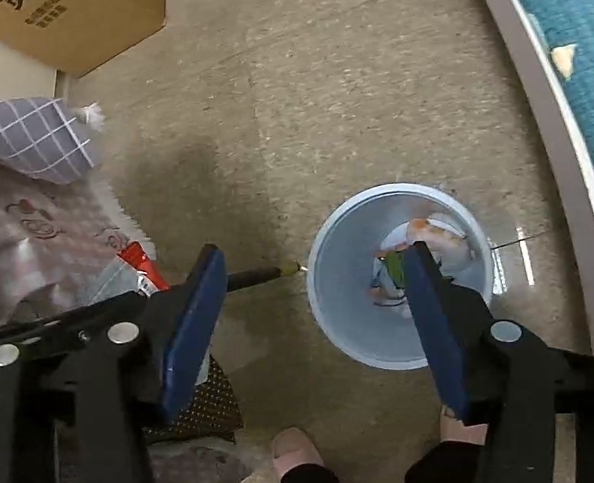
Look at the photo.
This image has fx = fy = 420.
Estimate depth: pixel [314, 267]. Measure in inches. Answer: 22.6 in
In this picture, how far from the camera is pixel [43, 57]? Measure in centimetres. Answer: 108.4 cm
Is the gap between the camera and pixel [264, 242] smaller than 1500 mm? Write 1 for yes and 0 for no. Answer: 1
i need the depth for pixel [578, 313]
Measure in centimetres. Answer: 63.8 cm
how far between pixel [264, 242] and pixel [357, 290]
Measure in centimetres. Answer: 27.3 cm
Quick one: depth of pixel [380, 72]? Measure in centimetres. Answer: 81.1 cm
